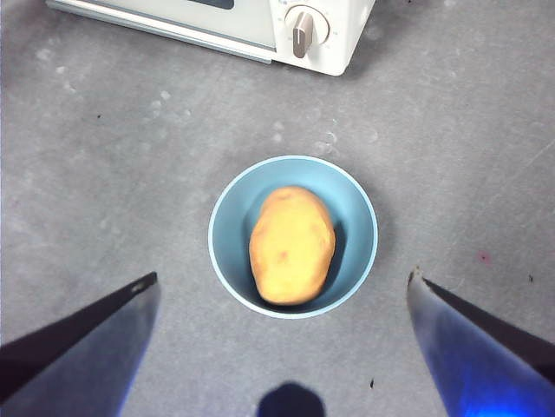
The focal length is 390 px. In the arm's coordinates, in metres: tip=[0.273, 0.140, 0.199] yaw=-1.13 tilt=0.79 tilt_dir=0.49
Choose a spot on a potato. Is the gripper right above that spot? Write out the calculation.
Potato: pixel (292, 244)
Where the gripper would land: (293, 339)
Offset right in the picture: about 0.000 m
Offset up in the picture: about 0.057 m
Picture right, in the arm's axes = (cos(yaw), sin(yaw)) = (cos(-1.13), sin(-1.13)) = (0.427, -0.904)
Picture up, in the arm's axes = (-sin(yaw), cos(yaw)) = (0.904, 0.427)
Move = offset right * picture right + offset up * picture up = 0.000 * (0.427, -0.904) + 0.057 * (0.904, 0.427) = (0.052, 0.024) m
Goal = tip + move = (0.273, 0.140) + (0.052, 0.024) = (0.325, 0.164) m
Length of the move = sqrt(0.052^2 + 0.024^2) = 0.057 m
Lined up (within 0.02 m)? 0.057 >= 0.02, so no
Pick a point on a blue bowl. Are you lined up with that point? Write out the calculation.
Blue bowl: pixel (227, 252)
Where the gripper would land: (293, 339)
Offset right in the picture: about -0.050 m
Offset up in the picture: about 0.059 m
Picture right, in the arm's axes = (cos(yaw), sin(yaw)) = (cos(-1.13), sin(-1.13)) = (0.427, -0.904)
Picture up, in the arm's axes = (-sin(yaw), cos(yaw)) = (0.904, 0.427)
Move = offset right * picture right + offset up * picture up = -0.050 * (0.427, -0.904) + 0.059 * (0.904, 0.427) = (0.032, 0.070) m
Goal = tip + move = (0.273, 0.140) + (0.032, 0.070) = (0.305, 0.210) m
Length of the move = sqrt(0.032^2 + 0.070^2) = 0.077 m
Lined up (within 0.02 m)? 0.077 >= 0.02, so no
